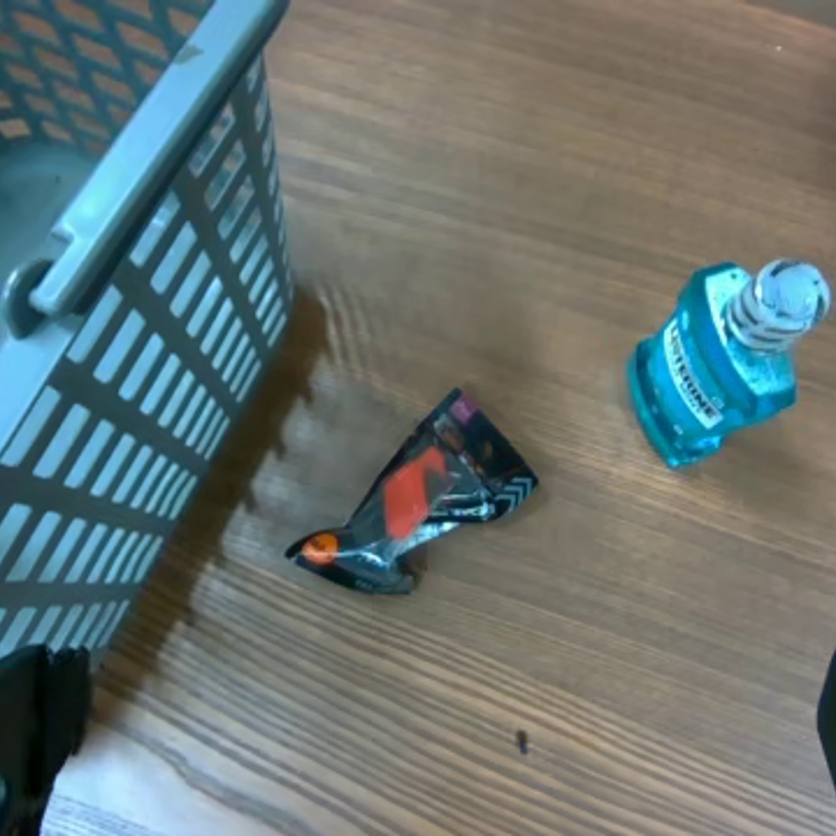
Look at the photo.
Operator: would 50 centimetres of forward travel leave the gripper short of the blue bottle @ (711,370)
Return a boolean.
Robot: False
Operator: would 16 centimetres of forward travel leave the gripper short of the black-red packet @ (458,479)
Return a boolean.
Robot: True
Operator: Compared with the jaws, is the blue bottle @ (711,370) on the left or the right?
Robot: That's right.
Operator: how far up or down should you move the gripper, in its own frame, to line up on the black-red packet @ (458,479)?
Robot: Move 15.2 centimetres down.
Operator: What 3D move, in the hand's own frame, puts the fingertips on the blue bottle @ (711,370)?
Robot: Shift 12.4 centimetres right, 6.2 centimetres down and 25.6 centimetres forward.
